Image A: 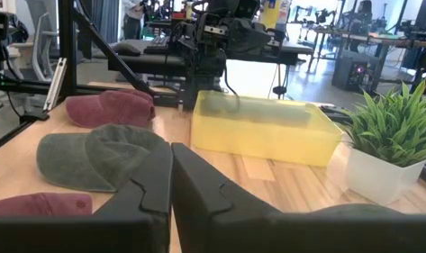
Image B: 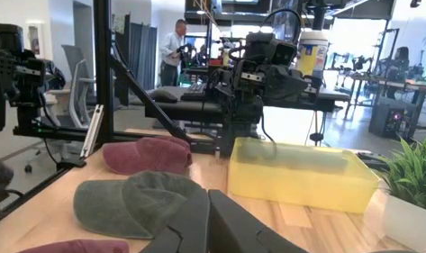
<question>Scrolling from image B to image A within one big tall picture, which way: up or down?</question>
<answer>Down</answer>
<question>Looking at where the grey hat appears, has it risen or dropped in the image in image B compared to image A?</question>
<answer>Dropped</answer>
